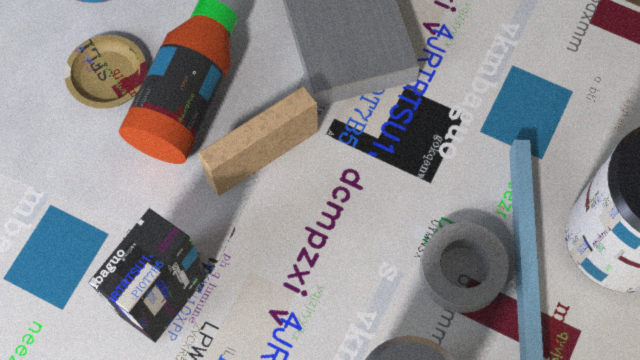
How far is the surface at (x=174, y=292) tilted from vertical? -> 0 deg
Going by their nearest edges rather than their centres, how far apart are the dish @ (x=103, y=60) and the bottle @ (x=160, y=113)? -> 1.1 centimeters
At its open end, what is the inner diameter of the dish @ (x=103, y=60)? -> 4.8 centimeters
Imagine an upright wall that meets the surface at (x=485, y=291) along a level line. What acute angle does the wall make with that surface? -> 90 deg
